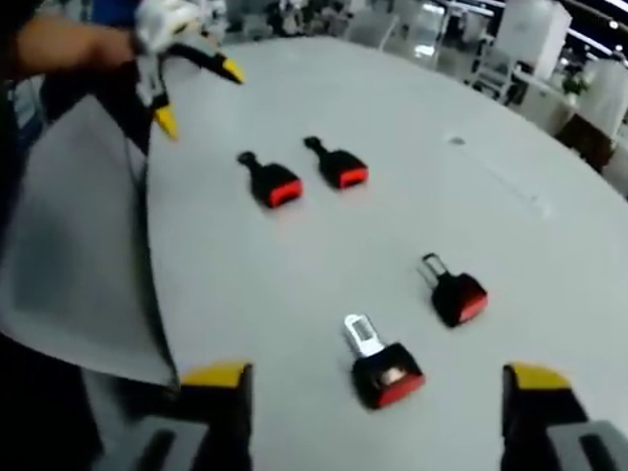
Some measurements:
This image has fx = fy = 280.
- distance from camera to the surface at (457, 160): 0.487m
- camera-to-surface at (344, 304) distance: 0.274m
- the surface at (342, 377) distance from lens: 0.222m
